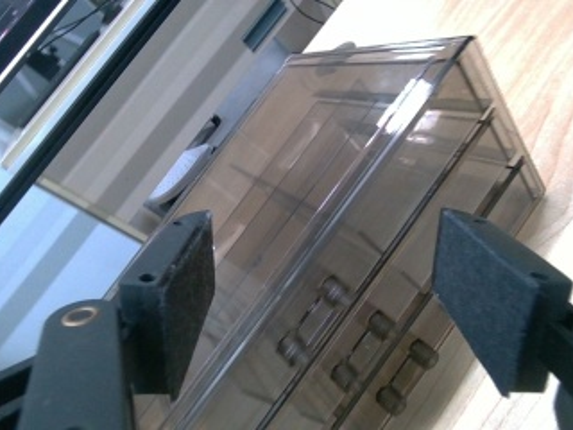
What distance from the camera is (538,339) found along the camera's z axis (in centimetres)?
6.8

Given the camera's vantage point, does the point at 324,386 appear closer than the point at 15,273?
Yes

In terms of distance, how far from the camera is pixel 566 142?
0.207 meters

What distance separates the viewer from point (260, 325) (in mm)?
134

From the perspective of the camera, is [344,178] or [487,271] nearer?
[487,271]

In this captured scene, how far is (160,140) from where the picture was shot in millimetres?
1346

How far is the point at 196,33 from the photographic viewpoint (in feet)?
4.320

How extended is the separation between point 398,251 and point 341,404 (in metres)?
0.070

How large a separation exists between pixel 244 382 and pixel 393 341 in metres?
0.068

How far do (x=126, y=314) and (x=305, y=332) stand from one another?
0.081 metres

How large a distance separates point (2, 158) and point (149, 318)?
1553 mm

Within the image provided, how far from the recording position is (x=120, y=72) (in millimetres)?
1014

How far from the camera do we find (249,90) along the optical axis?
1.994 metres

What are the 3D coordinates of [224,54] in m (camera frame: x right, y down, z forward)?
(-0.220, -0.572, 1.376)

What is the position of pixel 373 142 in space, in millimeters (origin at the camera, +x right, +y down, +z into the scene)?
(32, -27, 143)

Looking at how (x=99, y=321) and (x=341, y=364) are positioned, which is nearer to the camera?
(x=99, y=321)

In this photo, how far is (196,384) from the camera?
0.443ft

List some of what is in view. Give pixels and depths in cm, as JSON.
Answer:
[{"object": "box", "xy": [371, 205], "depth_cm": 14.1}]
